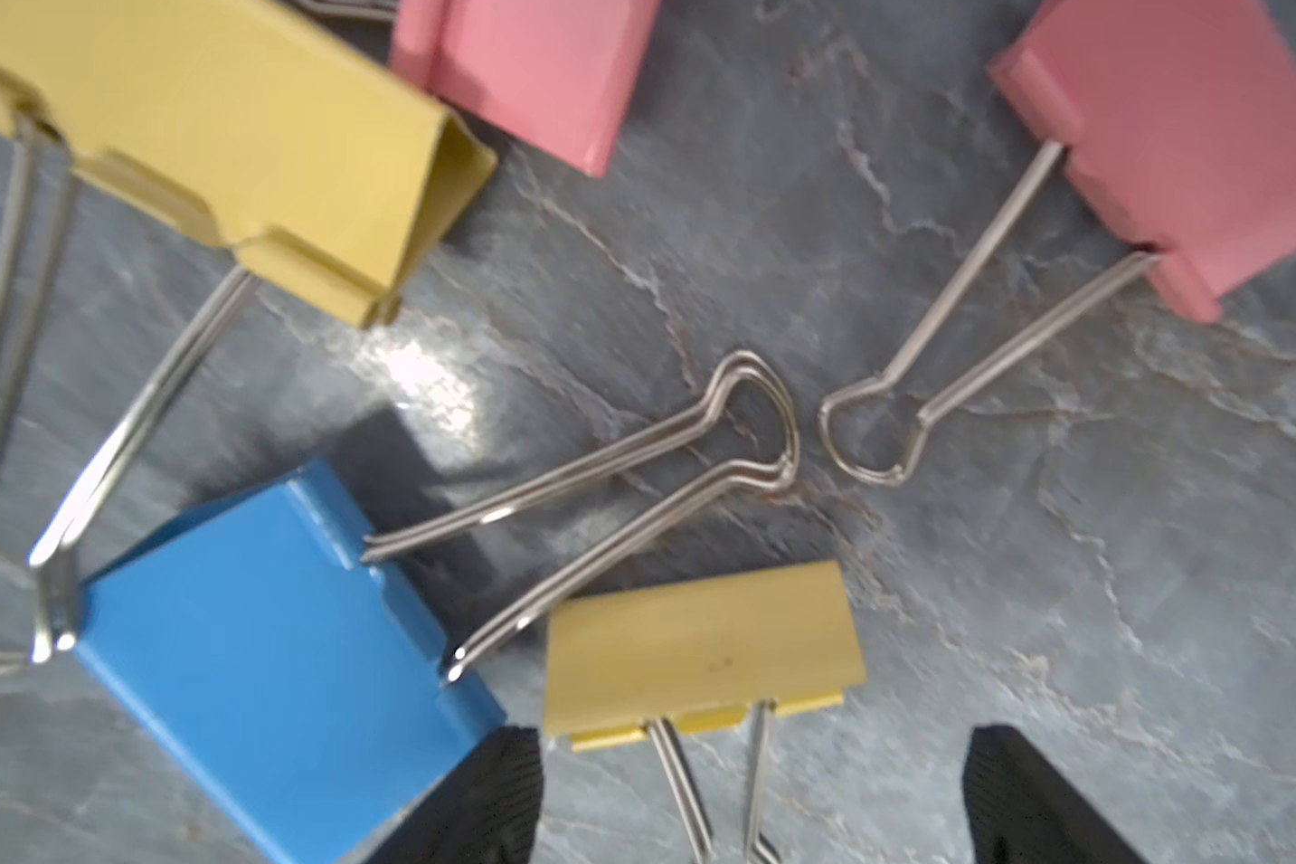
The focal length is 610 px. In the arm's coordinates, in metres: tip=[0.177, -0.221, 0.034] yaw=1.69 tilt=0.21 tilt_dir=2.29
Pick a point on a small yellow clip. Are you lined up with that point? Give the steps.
Small yellow clip: pixel (703, 647)
Going straight down, the gripper lands at: (717, 644)
Gap right in the image ≈ -0.005 m
Gap up in the image ≈ 0.013 m
Image right, in the arm's axes = (cos(yaw), sin(yaw)) = (cos(1.69), sin(1.69)) = (-0.119, 0.993)
Image up, in the arm's axes = (-sin(yaw), cos(yaw)) = (-0.993, -0.119)
Move = gap right × image right + gap up × image up = -0.005 × (-0.119, 0.993) + 0.013 × (-0.993, -0.119) = (-0.012, -0.007) m
New position = tip + move = (0.177, -0.221) + (-0.012, -0.007) = (0.165, -0.228) m
Length of the move = √((-0.012)² + (-0.007)²) = 0.014 m
Lined up (within 0.02 m)? 0.014 < 0.02, so yes
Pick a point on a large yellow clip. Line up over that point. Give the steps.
Large yellow clip: pixel (183, 99)
Going straight down, the gripper lands at: (717, 644)
Gap right in the image ≈ -0.058 m
Gap up in the image ≈ 0.088 m
Image right, in the arm's axes = (cos(yaw), sin(yaw)) = (cos(1.69), sin(1.69)) = (-0.119, 0.993)
Image up, in the arm's axes = (-sin(yaw), cos(yaw)) = (-0.993, -0.119)
Move = gap right × image right + gap up × image up = -0.058 × (-0.119, 0.993) + 0.088 × (-0.993, -0.119) = (-0.080, -0.068) m
New position = tip + move = (0.177, -0.221) + (-0.080, -0.068) = (0.097, -0.289) m
Length of the move = √((-0.080)² + (-0.068)²) = 0.105 m
Lined up before moving (within 0.02 m)? 0.105 ≥ 0.02, so no
